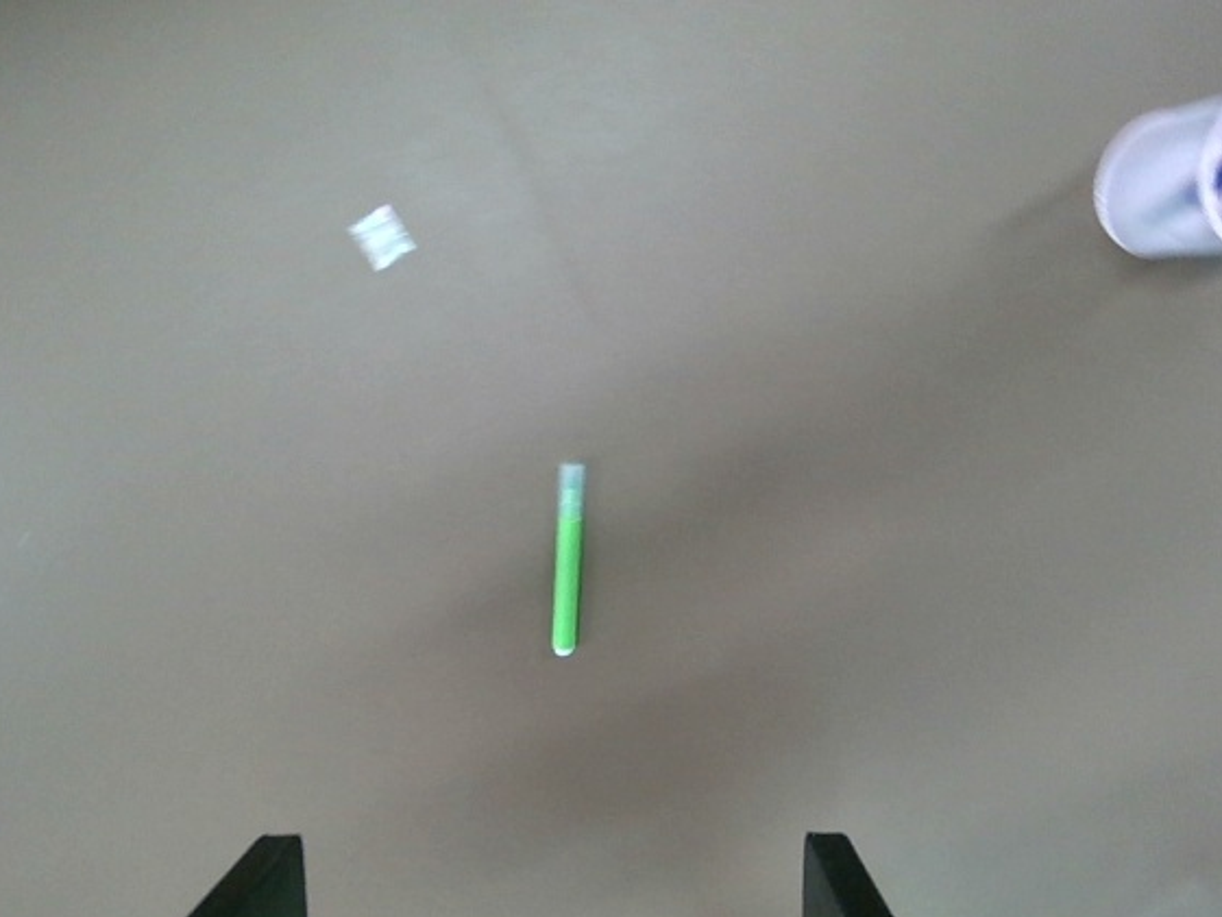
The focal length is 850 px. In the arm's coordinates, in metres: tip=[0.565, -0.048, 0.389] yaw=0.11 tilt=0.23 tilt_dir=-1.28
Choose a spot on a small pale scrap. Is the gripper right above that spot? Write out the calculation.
Small pale scrap: pixel (382, 238)
Going straight down, the gripper lands at: (566, 437)
Gap right in the picture ≈ -0.105 m
Gap up in the picture ≈ 0.123 m
Picture right, in the arm's axes = (cos(yaw), sin(yaw)) = (cos(0.11), sin(0.11)) = (0.994, 0.110)
Picture up, in the arm's axes = (-sin(yaw), cos(yaw)) = (-0.110, 0.994)
Move = gap right × picture right + gap up × picture up = -0.105 × (0.994, 0.110) + 0.123 × (-0.110, 0.994) = (-0.118, 0.111) m
Target = tip + move = (0.565, -0.048) + (-0.118, 0.111) = (0.447, 0.063) m
Length of the move = √((-0.118)² + 0.111²) = 0.162 m
Lined up (within 0.02 m)? 0.162 ≥ 0.02, so no
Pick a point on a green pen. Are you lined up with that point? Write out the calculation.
Green pen: pixel (571, 473)
Going straight down, the gripper lands at: (566, 437)
Gap right in the picture ≈ 0.003 m
Gap up in the picture ≈ -0.022 m
Picture right, in the arm's axes = (cos(yaw), sin(yaw)) = (cos(0.11), sin(0.11)) = (0.994, 0.110)
Picture up, in the arm's axes = (-sin(yaw), cos(yaw)) = (-0.110, 0.994)
Move = gap right × picture right + gap up × picture up = 0.003 × (0.994, 0.110) + (-0.022) × (-0.110, 0.994) = (0.005, -0.022) m
Target = tip + move = (0.565, -0.048) + (0.005, -0.022) = (0.570, -0.070) m
Length of the move = √(0.005² + (-0.022)²) = 0.023 m
Lined up (within 0.02 m)? 0.023 ≥ 0.02, so no
